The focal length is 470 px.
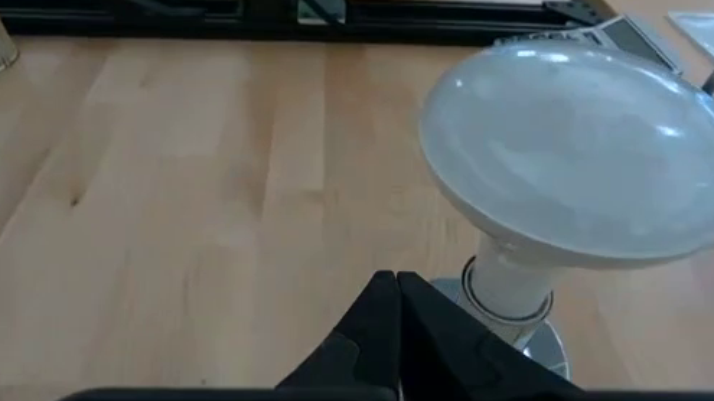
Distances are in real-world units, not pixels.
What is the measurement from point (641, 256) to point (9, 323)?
30.9cm

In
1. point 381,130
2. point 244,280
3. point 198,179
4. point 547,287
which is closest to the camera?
point 547,287

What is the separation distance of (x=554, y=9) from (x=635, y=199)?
48.7 cm

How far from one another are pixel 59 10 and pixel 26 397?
0.41 meters

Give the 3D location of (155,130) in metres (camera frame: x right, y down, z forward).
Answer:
(-0.166, -0.057, 0.384)

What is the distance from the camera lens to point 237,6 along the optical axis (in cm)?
50.9

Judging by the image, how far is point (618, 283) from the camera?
0.31 m

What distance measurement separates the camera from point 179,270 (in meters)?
0.29

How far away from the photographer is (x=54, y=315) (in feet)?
0.87

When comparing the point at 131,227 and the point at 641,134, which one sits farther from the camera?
the point at 131,227

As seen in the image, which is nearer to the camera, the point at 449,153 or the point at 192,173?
the point at 449,153

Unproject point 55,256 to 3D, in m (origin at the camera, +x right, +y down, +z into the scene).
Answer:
(-0.192, 0.035, 0.294)

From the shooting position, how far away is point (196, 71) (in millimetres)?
447

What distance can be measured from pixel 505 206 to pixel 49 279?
279mm

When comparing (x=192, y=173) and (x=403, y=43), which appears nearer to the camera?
(x=192, y=173)

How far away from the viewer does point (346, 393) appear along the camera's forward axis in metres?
0.04

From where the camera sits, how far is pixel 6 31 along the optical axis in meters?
0.45

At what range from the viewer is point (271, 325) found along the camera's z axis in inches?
10.64

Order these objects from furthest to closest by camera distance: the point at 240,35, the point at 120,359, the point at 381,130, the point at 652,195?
the point at 240,35 → the point at 381,130 → the point at 120,359 → the point at 652,195

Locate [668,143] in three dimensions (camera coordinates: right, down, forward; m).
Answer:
(0.085, -0.016, 0.130)

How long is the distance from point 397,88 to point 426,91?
2.7 centimetres

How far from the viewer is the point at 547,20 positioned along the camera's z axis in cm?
53.0

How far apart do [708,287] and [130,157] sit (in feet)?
1.37
